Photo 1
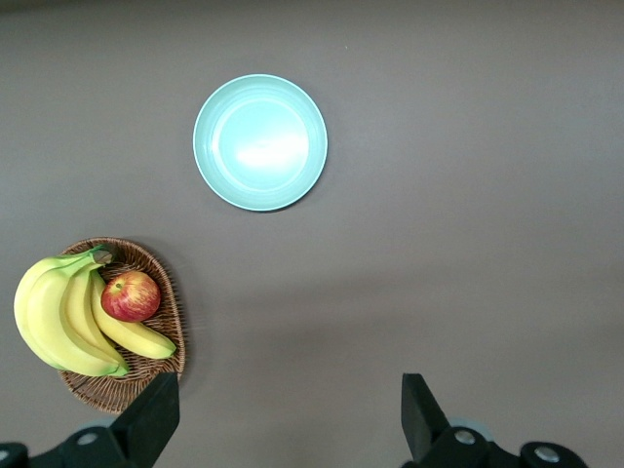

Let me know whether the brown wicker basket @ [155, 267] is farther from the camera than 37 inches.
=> no
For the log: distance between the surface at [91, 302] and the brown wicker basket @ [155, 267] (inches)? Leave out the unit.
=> 4.0
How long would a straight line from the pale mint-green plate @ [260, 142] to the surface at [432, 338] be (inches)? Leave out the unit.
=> 16.1
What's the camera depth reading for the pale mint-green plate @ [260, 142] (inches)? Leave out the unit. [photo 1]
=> 22.5
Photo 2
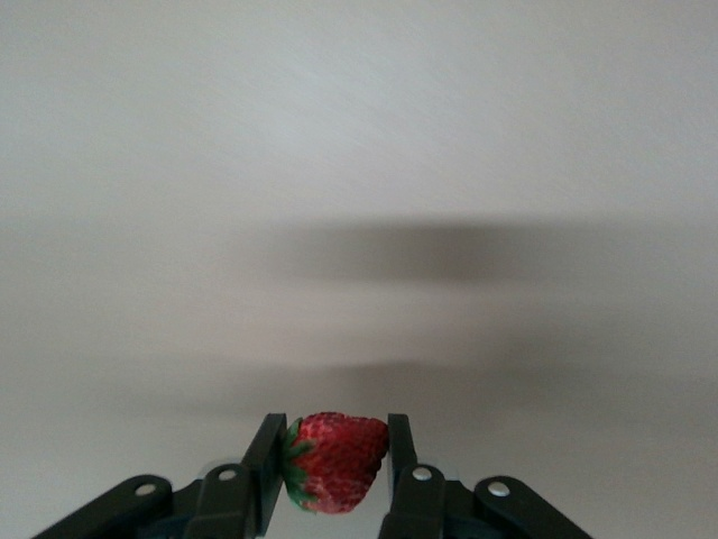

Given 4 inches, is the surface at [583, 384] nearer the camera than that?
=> no
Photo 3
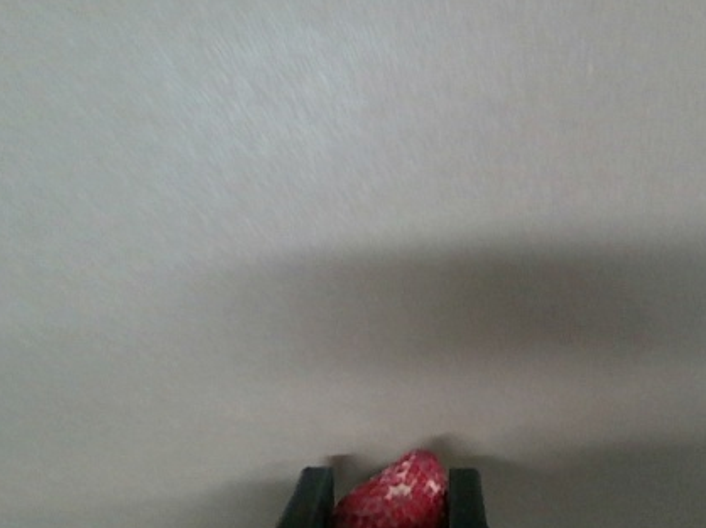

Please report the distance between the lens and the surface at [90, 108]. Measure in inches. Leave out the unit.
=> 6.5
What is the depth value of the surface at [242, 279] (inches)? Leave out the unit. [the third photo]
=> 6.5
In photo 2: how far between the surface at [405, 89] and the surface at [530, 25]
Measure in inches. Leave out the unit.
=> 2.3
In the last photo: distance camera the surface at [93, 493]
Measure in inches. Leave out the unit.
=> 6.9
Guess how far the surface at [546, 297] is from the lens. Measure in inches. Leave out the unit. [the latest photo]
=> 6.1
